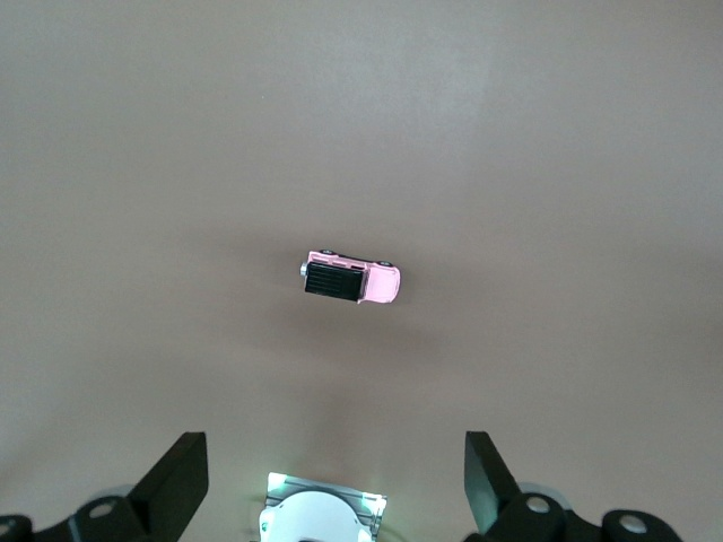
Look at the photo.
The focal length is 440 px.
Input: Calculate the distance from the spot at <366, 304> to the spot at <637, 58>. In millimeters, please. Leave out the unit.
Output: 456
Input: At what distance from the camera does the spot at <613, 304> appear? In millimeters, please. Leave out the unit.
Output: 606
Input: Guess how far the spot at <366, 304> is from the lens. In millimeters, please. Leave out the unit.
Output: 625
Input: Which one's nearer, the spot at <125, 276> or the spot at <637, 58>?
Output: spot at <637, 58>
